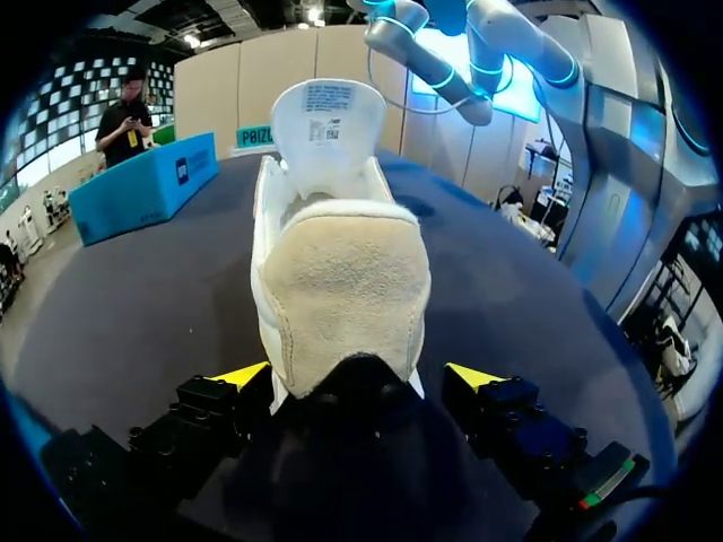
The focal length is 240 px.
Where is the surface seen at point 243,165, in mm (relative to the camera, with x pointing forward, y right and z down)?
(653, -378, -363)

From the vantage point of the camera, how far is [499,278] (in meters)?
0.24

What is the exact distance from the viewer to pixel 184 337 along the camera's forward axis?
156 mm

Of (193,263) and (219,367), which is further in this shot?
(193,263)

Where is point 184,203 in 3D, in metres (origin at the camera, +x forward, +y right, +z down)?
(0.388, -0.368, -0.153)

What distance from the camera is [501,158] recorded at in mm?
2056

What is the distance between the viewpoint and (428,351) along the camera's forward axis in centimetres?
16.8

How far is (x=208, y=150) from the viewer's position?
19.72 inches

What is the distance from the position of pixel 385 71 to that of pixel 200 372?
2.31 m

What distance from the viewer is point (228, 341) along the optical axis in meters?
0.16

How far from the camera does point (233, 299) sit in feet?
0.64

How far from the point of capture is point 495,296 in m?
0.22

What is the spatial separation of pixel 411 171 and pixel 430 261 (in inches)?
18.13

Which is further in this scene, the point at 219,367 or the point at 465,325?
the point at 465,325

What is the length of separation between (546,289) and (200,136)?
0.77m

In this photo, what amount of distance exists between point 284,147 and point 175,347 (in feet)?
0.58

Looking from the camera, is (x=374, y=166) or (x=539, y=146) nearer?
(x=374, y=166)
